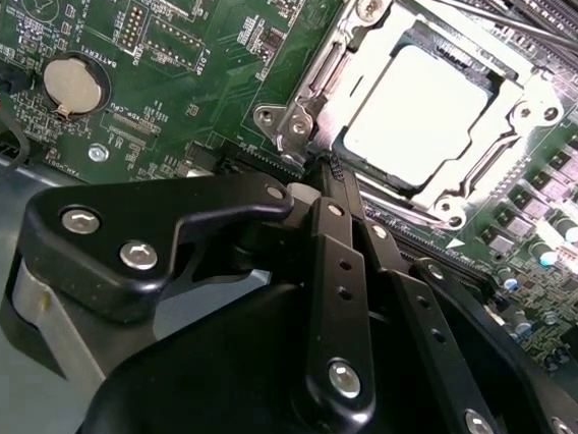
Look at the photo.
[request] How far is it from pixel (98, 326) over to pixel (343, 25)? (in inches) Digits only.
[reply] 4.5
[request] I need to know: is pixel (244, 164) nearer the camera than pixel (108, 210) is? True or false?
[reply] False
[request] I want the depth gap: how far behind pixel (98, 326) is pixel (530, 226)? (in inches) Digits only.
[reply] 4.1
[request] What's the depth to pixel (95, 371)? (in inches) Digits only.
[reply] 2.6
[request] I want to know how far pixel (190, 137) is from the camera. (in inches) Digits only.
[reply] 6.3
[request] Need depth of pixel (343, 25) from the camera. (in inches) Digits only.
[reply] 5.2
